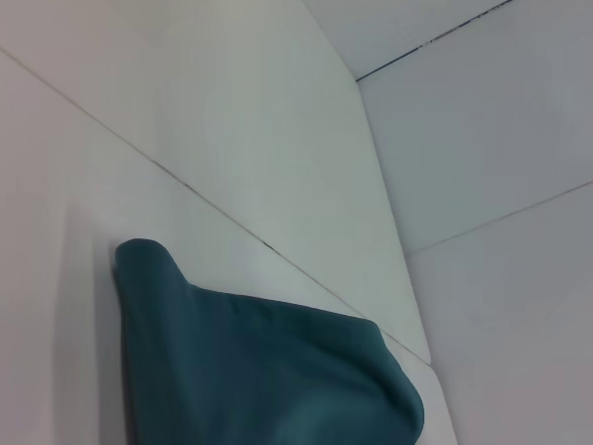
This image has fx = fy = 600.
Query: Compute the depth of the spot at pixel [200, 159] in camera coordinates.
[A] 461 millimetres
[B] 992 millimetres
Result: A
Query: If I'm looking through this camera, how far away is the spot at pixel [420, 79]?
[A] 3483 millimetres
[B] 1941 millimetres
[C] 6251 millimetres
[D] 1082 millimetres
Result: D
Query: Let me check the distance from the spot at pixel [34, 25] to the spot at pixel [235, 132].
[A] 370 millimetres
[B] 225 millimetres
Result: B
